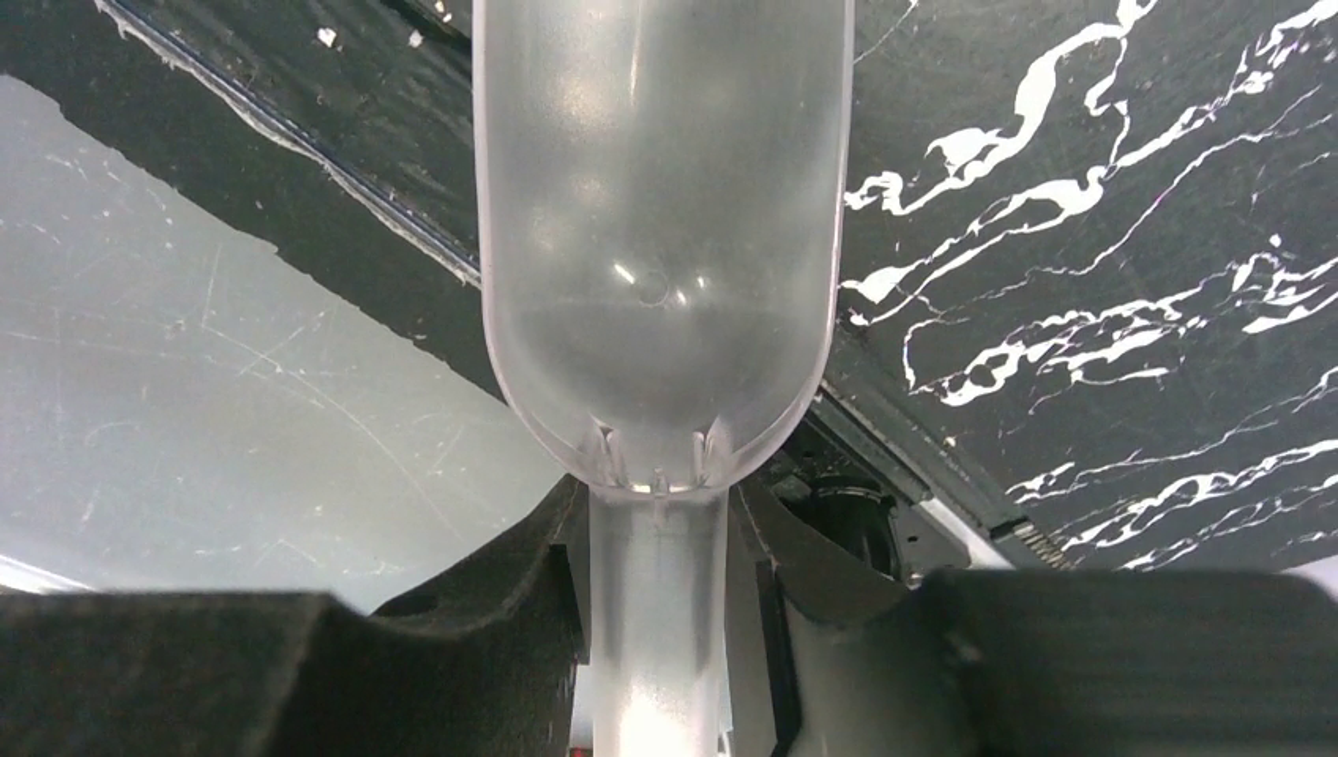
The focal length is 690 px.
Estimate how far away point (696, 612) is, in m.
0.120
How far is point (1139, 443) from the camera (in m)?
0.345
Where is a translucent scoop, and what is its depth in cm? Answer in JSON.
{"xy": [661, 106], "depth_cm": 11.2}
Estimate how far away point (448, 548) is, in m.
0.435
